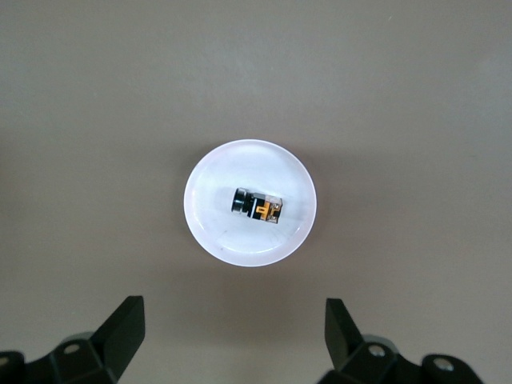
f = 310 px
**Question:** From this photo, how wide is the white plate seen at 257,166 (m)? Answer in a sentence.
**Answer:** Edge to edge, the white plate seen at 257,166 spans 0.183 meters.

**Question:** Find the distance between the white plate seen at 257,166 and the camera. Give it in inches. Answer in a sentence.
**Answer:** Measured from the camera, the white plate seen at 257,166 is 17.1 inches away.

